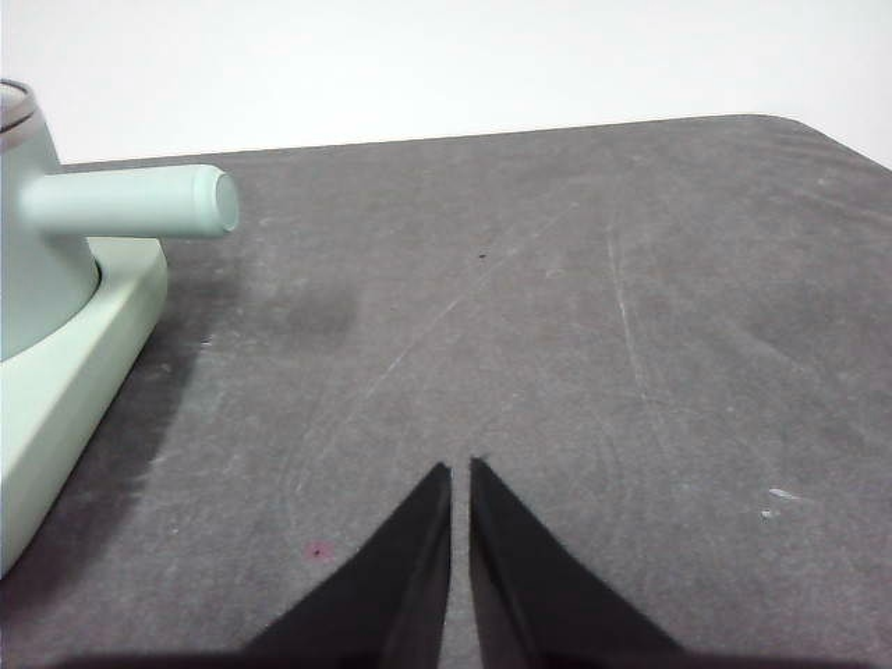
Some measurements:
Input: Can you estimate how wide the straight side handle at (133, 200) actually is?
Output: About 0.028 meters.
Input: camera to the straight side handle at (133, 200) distance pls
Output: About 0.262 meters.
